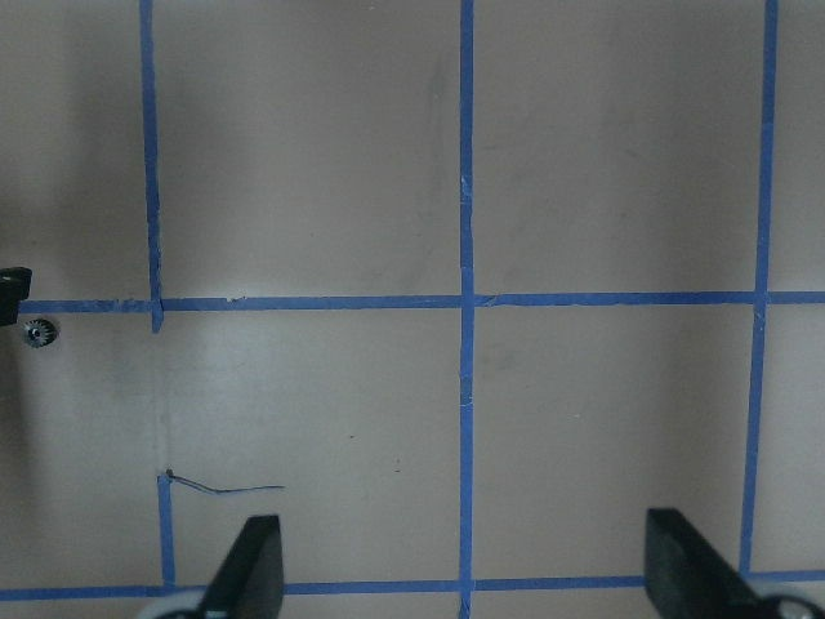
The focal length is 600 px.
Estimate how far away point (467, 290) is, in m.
0.478
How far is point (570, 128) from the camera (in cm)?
46.6
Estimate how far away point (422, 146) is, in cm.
46.6
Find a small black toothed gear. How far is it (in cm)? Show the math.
Position in the image: (39, 332)
Endpoints: (23, 333), (57, 333)
Size in the image = 57 − 23 = 34 px
True size ≈ 2.6 cm
Distance = focal length × true size ÷ size in the image = 600 × 2.6 ÷ 34 = 45.9 cm
